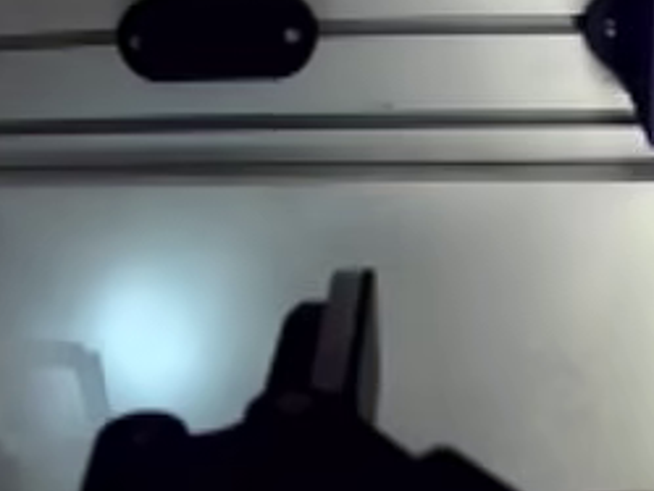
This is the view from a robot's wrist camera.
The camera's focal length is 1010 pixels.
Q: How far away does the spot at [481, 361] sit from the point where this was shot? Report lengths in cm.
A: 57.3 cm
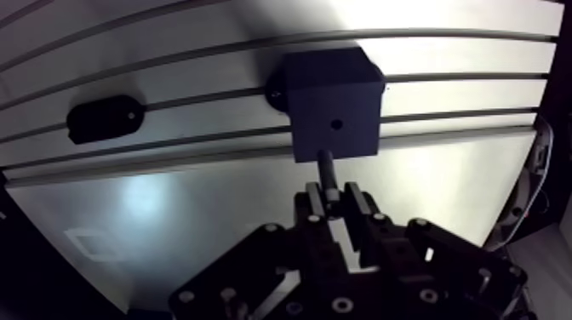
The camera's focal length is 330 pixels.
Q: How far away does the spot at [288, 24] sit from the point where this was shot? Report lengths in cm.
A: 27.1 cm
